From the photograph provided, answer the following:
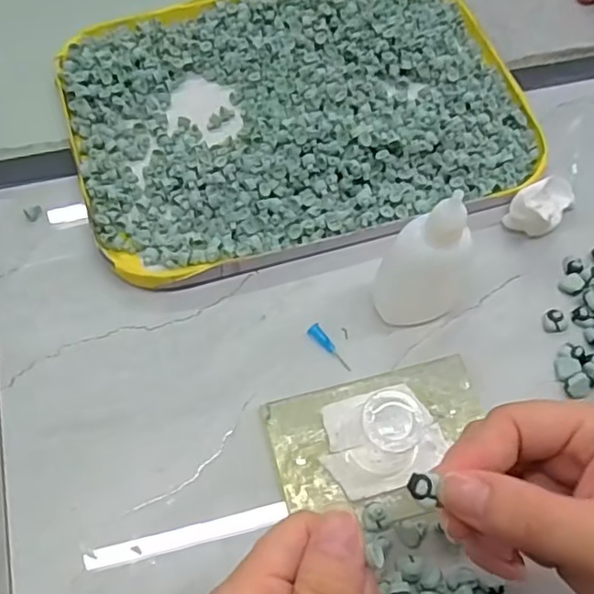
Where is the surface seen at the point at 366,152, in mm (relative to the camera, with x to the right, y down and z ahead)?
(40, -83, 352)

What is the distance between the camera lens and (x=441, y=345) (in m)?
0.316

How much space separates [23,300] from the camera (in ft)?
1.055

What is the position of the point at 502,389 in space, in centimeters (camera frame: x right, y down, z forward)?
(10.5, 4.7, 30.7)

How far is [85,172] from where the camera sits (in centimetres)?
34.7

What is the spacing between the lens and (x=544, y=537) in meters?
0.183

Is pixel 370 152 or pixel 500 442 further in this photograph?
pixel 370 152

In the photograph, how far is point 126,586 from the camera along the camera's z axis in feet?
0.836

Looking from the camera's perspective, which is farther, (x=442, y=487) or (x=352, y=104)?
(x=352, y=104)

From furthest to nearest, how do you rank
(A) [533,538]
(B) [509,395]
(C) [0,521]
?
1. (B) [509,395]
2. (C) [0,521]
3. (A) [533,538]

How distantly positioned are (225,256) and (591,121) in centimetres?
25.4

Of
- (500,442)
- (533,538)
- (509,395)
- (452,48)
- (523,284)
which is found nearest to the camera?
(533,538)

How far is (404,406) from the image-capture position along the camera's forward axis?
0.257m

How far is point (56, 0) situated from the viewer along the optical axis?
483 mm

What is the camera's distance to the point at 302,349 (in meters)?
0.314

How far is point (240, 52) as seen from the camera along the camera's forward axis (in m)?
0.397

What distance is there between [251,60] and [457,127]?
0.139 metres

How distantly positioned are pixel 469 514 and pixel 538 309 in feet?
0.543

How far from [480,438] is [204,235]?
18.9cm

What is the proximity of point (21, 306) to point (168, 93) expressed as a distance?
164mm

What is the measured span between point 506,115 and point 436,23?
90mm

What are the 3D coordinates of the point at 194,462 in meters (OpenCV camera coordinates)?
(-0.050, 0.080, 0.284)

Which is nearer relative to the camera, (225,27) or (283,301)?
(283,301)
